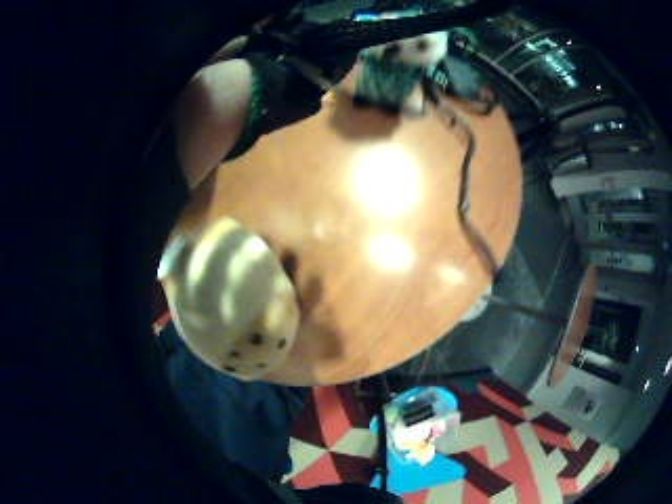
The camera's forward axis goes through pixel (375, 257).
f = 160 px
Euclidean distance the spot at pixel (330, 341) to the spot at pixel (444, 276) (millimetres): 149
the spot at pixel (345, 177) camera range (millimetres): 156
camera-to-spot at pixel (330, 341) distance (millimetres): 159
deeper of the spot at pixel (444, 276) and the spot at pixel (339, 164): spot at pixel (444, 276)
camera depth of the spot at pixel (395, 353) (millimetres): 167
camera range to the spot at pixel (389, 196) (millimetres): 165
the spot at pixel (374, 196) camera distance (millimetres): 162
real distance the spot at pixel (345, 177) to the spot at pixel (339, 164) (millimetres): 17
